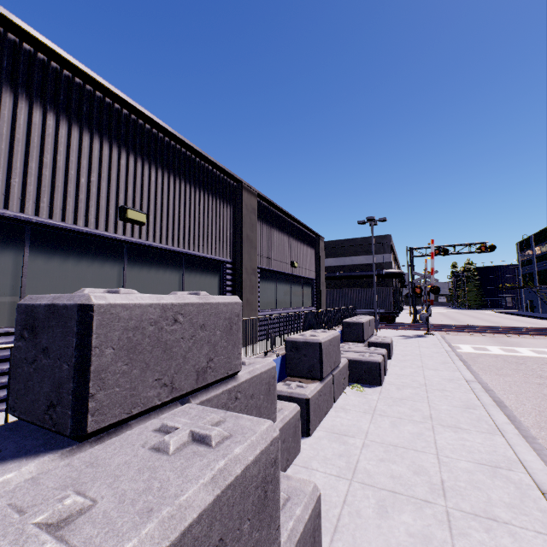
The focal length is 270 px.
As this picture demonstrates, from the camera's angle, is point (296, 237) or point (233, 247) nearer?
point (233, 247)

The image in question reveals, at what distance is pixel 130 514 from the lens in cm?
121

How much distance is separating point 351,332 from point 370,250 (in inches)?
988

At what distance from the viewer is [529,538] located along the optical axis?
3186 millimetres

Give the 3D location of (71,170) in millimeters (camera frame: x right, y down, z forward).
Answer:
(-3184, -1622, 4309)

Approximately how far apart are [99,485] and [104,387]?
0.66 metres

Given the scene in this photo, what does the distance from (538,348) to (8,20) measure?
81.9 ft

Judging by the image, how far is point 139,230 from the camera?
5.36 meters

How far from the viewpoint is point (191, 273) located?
6758 millimetres

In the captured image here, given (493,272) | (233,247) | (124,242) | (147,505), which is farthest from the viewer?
(493,272)

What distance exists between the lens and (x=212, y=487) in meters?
1.44

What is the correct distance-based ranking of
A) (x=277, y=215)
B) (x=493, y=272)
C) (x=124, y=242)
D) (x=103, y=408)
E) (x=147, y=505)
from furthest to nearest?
(x=493, y=272)
(x=277, y=215)
(x=124, y=242)
(x=103, y=408)
(x=147, y=505)

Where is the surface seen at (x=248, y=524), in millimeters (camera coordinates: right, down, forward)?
(-154, 1533, 1672)

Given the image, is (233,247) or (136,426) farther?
(233,247)

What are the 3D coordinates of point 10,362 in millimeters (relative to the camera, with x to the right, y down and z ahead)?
(-2318, 788, 2412)

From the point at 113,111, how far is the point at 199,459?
5825mm

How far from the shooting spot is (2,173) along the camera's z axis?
3.56m

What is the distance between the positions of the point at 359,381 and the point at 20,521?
364 inches

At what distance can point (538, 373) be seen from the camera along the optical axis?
1108 cm

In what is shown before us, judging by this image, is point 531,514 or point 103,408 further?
point 531,514

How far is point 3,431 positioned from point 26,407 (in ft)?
0.69

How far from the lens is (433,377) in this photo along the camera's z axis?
9773 mm

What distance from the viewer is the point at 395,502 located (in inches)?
148
